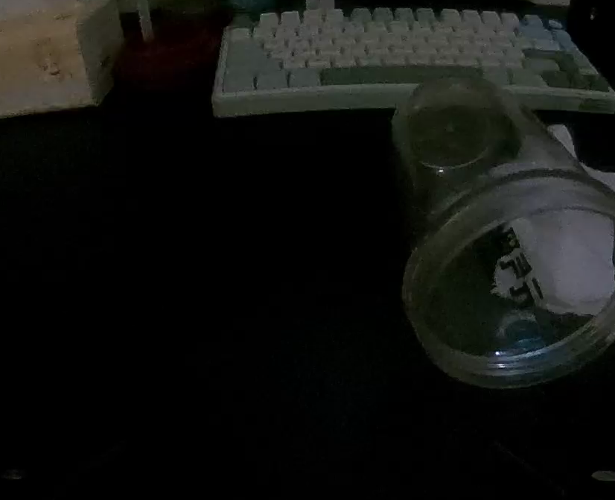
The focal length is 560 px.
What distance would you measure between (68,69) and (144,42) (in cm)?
6.9

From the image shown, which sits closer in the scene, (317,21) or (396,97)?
(396,97)

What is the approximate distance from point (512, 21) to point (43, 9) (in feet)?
1.309

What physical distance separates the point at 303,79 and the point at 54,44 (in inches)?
7.60

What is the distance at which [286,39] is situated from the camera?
42.0 cm

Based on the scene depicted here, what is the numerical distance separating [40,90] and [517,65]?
0.376 m

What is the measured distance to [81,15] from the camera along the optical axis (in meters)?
0.379

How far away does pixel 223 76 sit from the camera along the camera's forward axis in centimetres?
39.0

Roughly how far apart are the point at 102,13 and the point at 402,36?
0.243 meters

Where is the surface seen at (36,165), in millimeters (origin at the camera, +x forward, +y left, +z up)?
(359, 191, 64)

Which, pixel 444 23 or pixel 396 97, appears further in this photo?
pixel 444 23

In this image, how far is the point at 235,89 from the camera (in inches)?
14.83

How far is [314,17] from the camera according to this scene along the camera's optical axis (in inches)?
17.40

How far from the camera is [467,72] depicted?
0.381m

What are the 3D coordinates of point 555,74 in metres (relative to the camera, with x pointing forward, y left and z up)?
(0.389, -0.192, 0.140)

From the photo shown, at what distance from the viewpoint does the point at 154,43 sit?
0.423m

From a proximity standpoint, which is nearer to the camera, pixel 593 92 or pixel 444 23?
pixel 593 92

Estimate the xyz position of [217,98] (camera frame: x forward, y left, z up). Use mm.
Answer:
(375, 62, 106)

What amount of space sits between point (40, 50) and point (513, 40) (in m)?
0.379

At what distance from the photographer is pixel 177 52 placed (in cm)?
41.6

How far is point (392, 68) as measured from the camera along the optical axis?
15.26 inches
